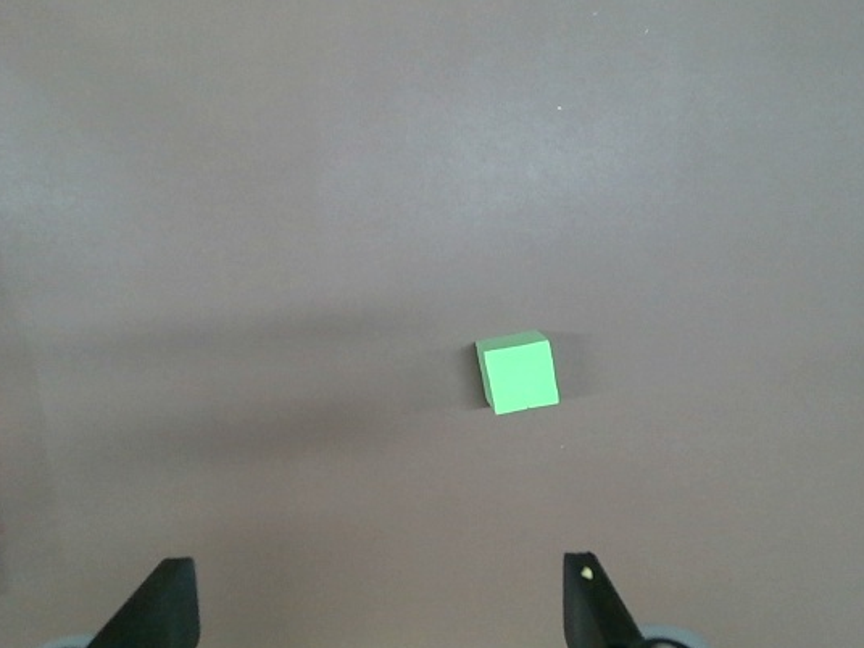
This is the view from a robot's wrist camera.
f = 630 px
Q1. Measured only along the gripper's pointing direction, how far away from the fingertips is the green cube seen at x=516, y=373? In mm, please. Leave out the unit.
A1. 392

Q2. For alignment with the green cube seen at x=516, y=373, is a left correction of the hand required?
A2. no

